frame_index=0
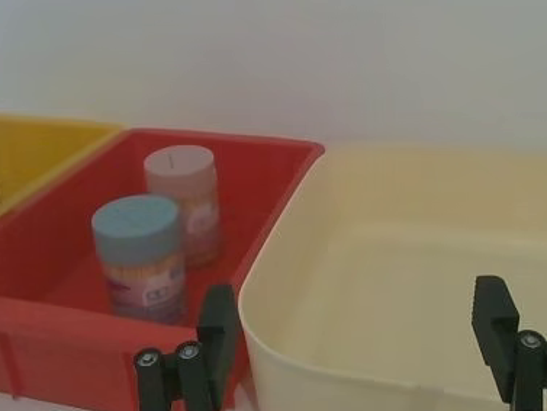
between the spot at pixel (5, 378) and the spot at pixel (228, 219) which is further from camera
The spot at pixel (228, 219).

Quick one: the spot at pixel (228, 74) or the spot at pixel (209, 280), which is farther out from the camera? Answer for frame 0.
The spot at pixel (228, 74).

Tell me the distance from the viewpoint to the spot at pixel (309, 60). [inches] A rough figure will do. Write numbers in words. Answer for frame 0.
Nineteen inches.

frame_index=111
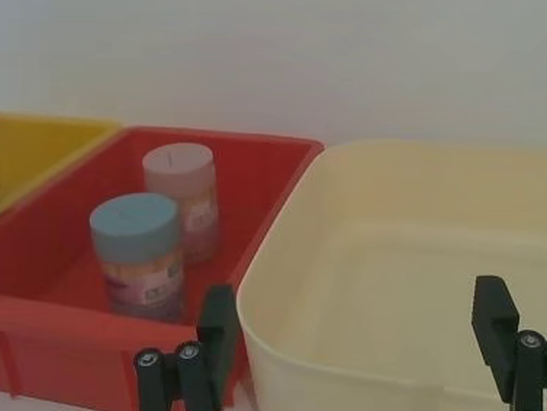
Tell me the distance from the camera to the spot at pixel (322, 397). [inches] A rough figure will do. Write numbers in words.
Eight inches.

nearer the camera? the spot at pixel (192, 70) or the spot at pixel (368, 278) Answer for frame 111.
The spot at pixel (368, 278).

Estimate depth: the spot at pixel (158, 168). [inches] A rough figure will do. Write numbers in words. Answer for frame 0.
Sixteen inches.

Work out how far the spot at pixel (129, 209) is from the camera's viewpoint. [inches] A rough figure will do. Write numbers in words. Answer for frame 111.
Fourteen inches.

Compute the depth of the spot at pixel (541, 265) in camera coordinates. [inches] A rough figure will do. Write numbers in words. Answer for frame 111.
Sixteen inches.

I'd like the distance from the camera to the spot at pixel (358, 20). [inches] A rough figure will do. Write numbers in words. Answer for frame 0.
Eighteen inches.

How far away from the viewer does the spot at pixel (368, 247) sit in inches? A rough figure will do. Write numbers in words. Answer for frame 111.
Seventeen inches.

